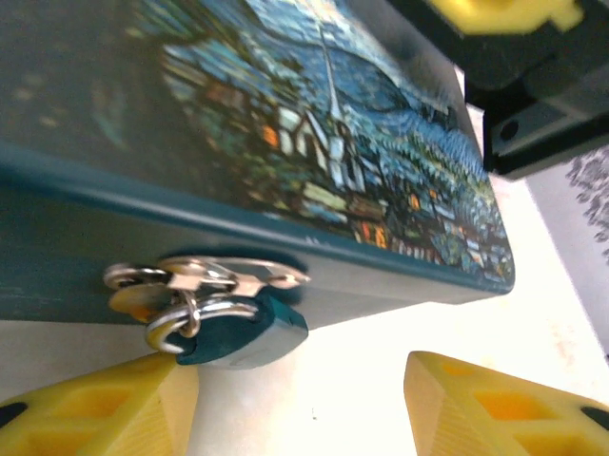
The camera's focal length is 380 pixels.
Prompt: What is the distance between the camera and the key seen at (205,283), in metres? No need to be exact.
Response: 0.06 m

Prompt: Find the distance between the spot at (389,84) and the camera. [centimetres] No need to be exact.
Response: 9 cm

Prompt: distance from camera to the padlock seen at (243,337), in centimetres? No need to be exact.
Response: 7 cm

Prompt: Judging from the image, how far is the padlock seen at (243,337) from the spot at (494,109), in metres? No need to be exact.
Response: 0.10 m

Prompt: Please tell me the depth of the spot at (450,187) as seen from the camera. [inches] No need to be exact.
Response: 4 in

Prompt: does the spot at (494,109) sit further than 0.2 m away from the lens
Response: no

